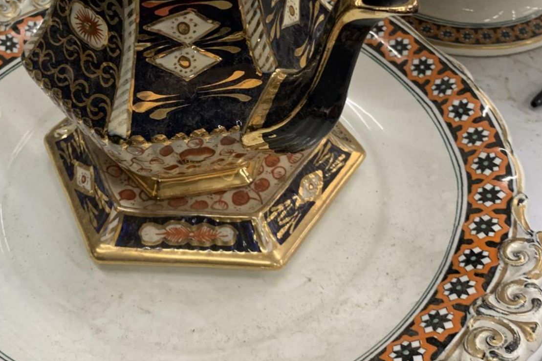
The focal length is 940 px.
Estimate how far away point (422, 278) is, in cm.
42.6
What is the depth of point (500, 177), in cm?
45.1
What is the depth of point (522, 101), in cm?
56.0
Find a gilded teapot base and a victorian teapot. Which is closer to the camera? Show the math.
Gilded teapot base: at (204, 215), depth ≈ 45.0 cm
Victorian teapot: at (186, 45), depth ≈ 38.5 cm
Comparison: 38.5 < 45.0
Closer to the camera: victorian teapot
